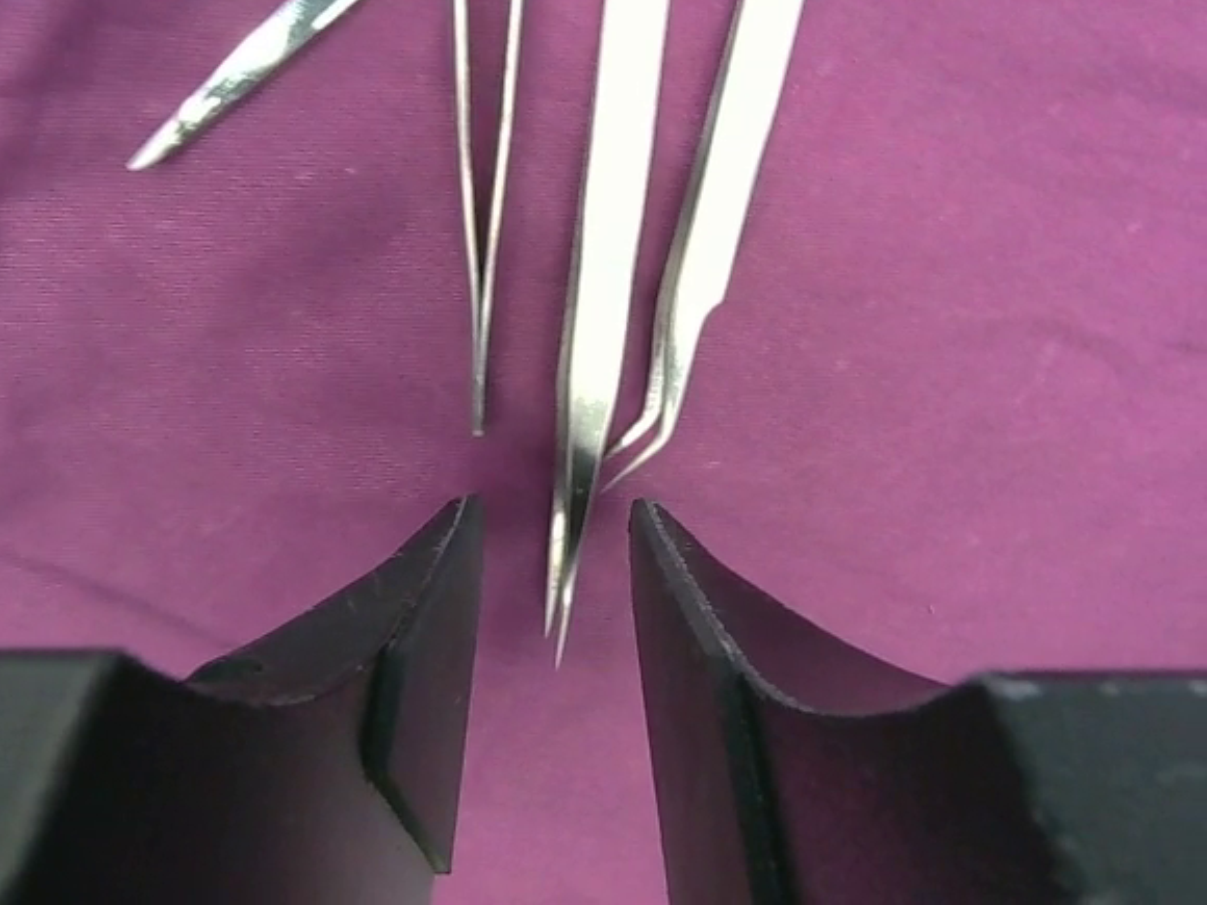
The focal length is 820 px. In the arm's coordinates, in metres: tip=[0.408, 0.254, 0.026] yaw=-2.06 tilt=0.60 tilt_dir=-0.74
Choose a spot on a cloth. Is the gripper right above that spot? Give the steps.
Cloth: pixel (173, 385)
Spot straight below the gripper: (547, 499)
Offset right in the image ≈ -0.065 m
Offset up in the image ≈ 0.026 m
Image right, in the arm's axes = (cos(yaw), sin(yaw)) = (cos(-2.06), sin(-2.06)) = (-0.470, -0.883)
Image up, in the arm's axes = (-sin(yaw), cos(yaw)) = (0.883, -0.470)
Move = offset right * image right + offset up * image up = -0.065 * (-0.470, -0.883) + 0.026 * (0.883, -0.470) = (0.054, 0.045) m
Target = tip + move = (0.408, 0.254) + (0.054, 0.045) = (0.462, 0.299) m
Distance to move = sqrt(0.054^2 + 0.045^2) = 0.070 m
Lined up (within 0.02 m)? 0.070 >= 0.02, so no
